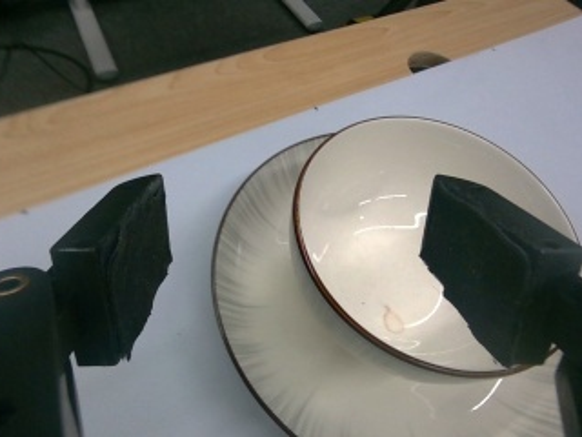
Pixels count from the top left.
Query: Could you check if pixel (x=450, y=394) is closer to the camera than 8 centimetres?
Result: Nope
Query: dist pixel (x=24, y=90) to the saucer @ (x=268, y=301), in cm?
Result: The distance from pixel (x=24, y=90) to the saucer @ (x=268, y=301) is 135.1 centimetres.
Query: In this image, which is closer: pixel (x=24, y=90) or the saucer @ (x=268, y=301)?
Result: Of pixel (x=24, y=90) and the saucer @ (x=268, y=301), the camera is closer to the saucer @ (x=268, y=301).
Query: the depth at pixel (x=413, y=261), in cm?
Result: The estimated depth of pixel (x=413, y=261) from the camera is 22.4 centimetres.
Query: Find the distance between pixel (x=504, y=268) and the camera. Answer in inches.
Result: Measured from the camera, pixel (x=504, y=268) is 3.3 inches away.
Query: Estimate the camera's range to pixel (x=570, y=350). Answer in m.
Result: Pixel (x=570, y=350) appears at a camera distance of 0.071 metres.
